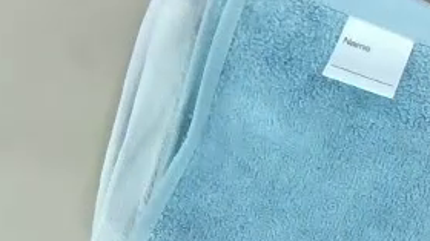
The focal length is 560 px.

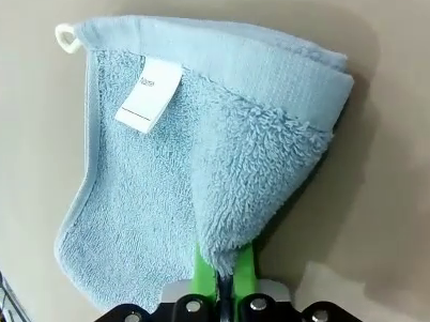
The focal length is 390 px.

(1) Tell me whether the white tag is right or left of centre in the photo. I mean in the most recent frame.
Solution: Left.
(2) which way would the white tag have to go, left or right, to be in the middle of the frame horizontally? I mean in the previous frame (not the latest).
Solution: Left.
